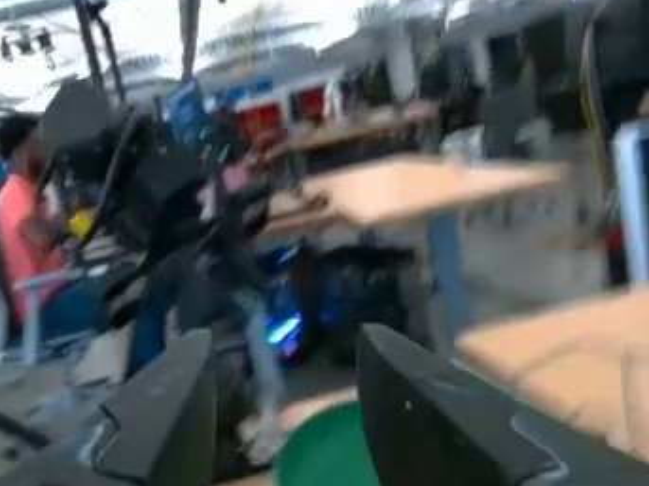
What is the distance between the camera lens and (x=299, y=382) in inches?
116.88

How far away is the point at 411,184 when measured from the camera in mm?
2793

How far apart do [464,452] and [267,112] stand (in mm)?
5703

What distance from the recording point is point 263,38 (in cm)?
550.0

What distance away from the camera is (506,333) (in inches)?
45.38

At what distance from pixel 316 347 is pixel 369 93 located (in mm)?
3266

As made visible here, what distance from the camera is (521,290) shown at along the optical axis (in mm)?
3713

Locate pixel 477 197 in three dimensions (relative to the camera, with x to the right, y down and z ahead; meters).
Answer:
(0.543, -0.164, 2.372)

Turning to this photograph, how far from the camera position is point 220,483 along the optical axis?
845 millimetres

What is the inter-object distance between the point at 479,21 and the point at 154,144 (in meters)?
5.848

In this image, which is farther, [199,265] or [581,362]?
[581,362]

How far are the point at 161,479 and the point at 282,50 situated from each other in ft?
18.963

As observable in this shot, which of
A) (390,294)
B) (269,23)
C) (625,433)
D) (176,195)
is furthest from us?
(269,23)

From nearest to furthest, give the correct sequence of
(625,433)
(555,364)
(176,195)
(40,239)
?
(176,195), (625,433), (555,364), (40,239)

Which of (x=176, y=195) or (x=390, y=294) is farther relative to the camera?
(x=390, y=294)

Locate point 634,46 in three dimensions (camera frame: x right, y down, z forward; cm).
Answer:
(190.4, -122.7, 422.0)

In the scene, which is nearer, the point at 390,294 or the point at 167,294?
the point at 167,294

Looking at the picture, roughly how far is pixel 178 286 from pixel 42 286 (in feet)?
6.164

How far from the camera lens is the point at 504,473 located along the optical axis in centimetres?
6.4

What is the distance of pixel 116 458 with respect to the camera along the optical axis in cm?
6.0

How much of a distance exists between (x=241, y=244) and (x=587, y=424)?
0.562m

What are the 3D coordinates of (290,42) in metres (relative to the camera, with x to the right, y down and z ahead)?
(-0.323, -1.785, 5.559)

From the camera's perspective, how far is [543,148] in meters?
5.248
